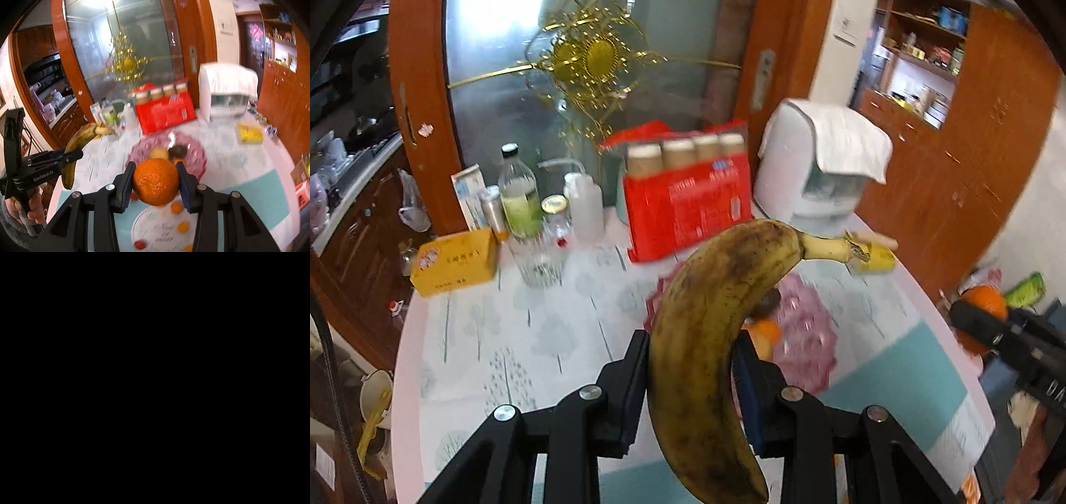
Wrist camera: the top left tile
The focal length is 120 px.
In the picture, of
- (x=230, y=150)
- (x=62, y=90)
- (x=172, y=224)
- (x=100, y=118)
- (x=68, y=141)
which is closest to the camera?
(x=172, y=224)

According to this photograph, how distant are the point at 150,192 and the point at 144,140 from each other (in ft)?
1.29

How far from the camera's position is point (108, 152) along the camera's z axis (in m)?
0.55

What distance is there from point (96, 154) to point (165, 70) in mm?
589

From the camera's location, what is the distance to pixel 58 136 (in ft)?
3.66

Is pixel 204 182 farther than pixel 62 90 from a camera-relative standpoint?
No

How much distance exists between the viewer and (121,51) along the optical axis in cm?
50.9

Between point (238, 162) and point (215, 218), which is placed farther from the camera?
point (238, 162)

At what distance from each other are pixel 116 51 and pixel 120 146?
517 millimetres

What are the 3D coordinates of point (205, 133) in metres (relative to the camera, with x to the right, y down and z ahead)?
(0.240, -0.002, 0.531)

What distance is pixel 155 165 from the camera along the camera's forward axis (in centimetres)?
9.7

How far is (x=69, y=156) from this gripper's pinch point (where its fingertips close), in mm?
143

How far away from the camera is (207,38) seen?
41.3cm

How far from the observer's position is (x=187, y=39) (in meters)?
0.45

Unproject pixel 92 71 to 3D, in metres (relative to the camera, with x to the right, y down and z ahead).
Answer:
(-0.379, -0.373, 0.567)

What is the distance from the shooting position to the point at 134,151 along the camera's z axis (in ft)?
1.46

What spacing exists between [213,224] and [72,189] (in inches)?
23.21

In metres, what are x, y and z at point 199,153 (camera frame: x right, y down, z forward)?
(0.154, 0.069, 0.393)

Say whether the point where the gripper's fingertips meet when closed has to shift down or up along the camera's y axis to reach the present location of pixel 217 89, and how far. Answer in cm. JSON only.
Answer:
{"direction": "up", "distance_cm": 21.0}

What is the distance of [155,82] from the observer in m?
0.64

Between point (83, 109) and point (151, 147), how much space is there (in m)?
0.60

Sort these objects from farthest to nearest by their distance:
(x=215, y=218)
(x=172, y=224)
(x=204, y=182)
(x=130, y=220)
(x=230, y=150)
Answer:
(x=230, y=150) > (x=204, y=182) > (x=130, y=220) > (x=172, y=224) > (x=215, y=218)

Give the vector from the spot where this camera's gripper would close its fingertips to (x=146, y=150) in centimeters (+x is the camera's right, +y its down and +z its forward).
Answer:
(-3.6, 3.3, 34.3)

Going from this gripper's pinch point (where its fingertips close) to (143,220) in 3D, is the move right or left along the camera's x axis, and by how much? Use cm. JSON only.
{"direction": "left", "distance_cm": 4.0}

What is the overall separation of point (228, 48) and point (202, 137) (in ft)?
1.72

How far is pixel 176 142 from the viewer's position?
0.48m
